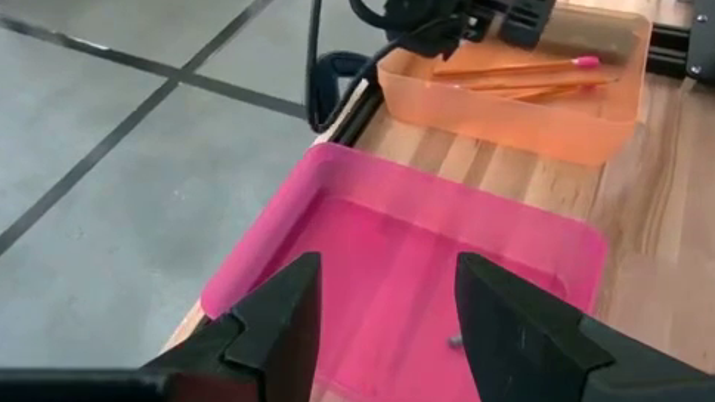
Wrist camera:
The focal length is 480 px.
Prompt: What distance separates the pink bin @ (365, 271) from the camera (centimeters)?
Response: 42.9 centimeters

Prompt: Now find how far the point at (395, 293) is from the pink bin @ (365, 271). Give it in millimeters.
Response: 34 millimeters

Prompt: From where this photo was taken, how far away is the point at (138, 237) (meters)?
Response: 1.664 meters

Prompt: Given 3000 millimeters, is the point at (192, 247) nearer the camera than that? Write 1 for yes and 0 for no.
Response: 1

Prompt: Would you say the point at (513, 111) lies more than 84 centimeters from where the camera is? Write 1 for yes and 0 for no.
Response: 0

